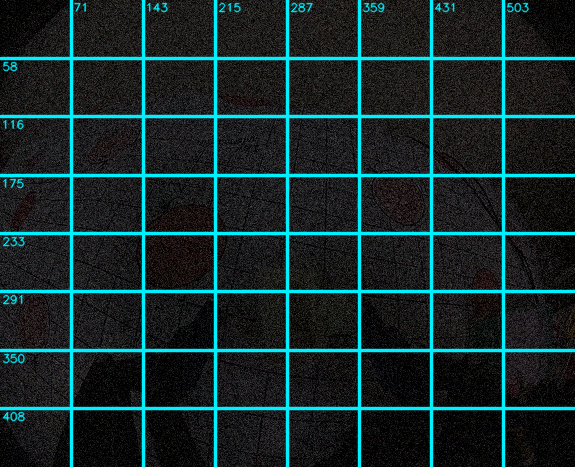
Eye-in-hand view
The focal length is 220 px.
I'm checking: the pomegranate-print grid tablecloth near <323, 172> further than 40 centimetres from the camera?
No
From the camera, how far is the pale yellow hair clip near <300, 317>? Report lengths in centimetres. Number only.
12.5
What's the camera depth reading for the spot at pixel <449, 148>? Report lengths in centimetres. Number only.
26.4
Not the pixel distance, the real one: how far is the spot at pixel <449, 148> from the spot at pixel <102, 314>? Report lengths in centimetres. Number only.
47.6
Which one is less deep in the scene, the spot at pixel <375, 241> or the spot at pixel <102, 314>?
spot at pixel <102, 314>
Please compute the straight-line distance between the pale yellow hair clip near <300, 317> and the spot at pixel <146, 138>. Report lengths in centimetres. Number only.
23.2
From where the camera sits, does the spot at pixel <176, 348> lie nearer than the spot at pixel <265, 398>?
Yes
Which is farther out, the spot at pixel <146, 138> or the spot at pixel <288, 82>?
spot at pixel <288, 82>
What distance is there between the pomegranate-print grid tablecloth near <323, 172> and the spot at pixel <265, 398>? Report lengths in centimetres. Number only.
17.6
